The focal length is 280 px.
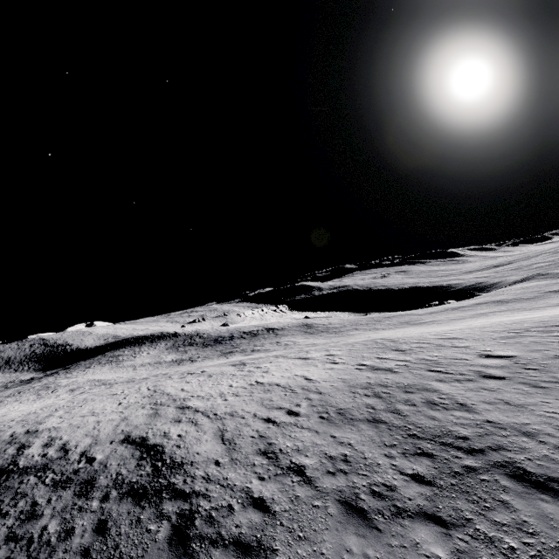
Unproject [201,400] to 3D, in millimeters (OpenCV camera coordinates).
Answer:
(-4064, 6289, 14531)

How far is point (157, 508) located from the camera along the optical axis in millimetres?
7477

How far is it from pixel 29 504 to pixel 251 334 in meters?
58.7

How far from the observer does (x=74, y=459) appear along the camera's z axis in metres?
10.4

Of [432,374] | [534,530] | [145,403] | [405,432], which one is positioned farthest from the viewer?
[145,403]

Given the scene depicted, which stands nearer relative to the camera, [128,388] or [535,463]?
[535,463]

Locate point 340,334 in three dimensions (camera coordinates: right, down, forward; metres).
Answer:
(11.23, 10.10, 51.72)

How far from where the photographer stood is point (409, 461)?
25.6ft

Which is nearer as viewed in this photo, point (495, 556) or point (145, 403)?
point (495, 556)

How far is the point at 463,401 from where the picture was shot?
10.5 metres

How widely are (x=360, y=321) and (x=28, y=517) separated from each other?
59603mm

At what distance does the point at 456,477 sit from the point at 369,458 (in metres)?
2.16

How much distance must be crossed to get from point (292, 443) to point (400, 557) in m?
4.57

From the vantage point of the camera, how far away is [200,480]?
8.30 metres

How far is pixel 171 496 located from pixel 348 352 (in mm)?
15244

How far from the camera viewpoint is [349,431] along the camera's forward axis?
970cm

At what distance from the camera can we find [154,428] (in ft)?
39.4

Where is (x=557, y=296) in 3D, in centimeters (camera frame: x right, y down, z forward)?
(4647, 285, 4669)

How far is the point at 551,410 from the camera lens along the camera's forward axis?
904cm

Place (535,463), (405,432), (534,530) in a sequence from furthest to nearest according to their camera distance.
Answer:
(405,432) → (535,463) → (534,530)

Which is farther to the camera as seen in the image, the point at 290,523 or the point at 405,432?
the point at 405,432

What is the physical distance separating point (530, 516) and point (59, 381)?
6079 centimetres

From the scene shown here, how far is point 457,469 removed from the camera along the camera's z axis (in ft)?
23.8
